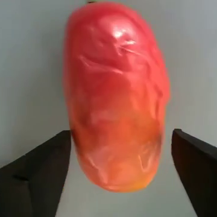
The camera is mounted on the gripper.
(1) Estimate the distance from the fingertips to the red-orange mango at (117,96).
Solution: 1.1 inches
